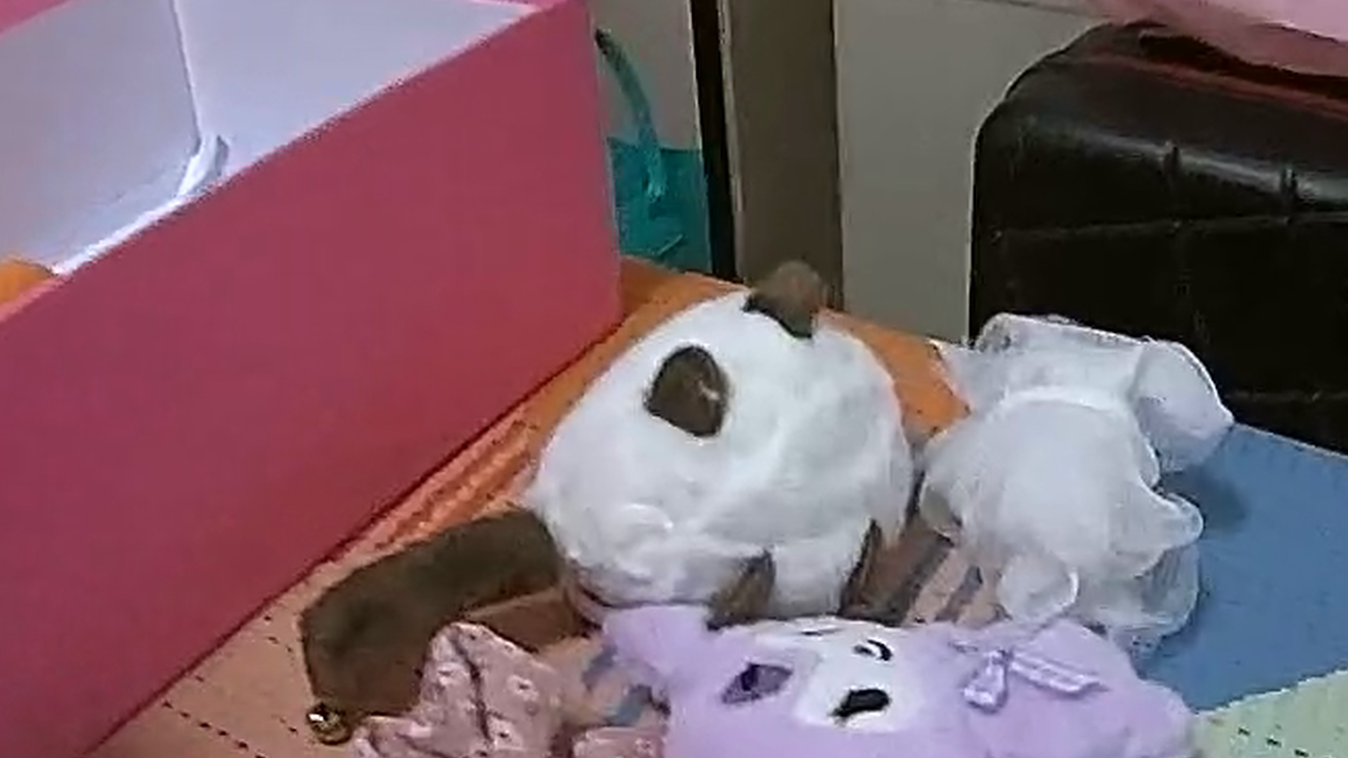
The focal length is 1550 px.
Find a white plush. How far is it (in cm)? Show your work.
Pixel: (651, 508)
Edge pixels: (548, 443), (912, 462)
Size in the image = sqrt((912 - 548)**2 + (462 - 443)**2) = 364 px
Real size ~ 8.1 cm
Depth = focal length * real size / size in the image = 1550 * 8.1 / 364 = 34.5 cm
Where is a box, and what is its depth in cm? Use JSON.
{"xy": [305, 172], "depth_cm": 34.0}
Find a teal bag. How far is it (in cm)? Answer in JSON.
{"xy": [663, 210], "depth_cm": 119.3}
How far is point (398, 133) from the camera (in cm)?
36.1
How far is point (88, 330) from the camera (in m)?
0.298
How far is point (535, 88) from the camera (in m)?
0.401
